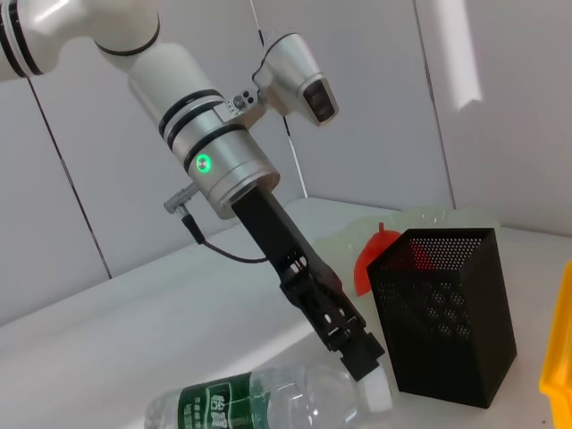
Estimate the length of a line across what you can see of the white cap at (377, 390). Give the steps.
True span ≈ 1.8 cm
Endpoints: (364, 396), (388, 386)
Apparent span = sqrt((388 - 364)^2 + (396 - 386)^2) = 26 px
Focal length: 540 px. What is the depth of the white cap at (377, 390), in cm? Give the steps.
Distance = focal length * true span / apparent span = 540 * 1.8 / 26 = 37.4 cm
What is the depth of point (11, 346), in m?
0.757
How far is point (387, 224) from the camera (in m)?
0.657
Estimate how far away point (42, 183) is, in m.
0.880
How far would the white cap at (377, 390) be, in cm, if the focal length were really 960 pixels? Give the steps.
Distance = focal length * true span / apparent span = 960 * 1.8 / 26 = 66.5 cm
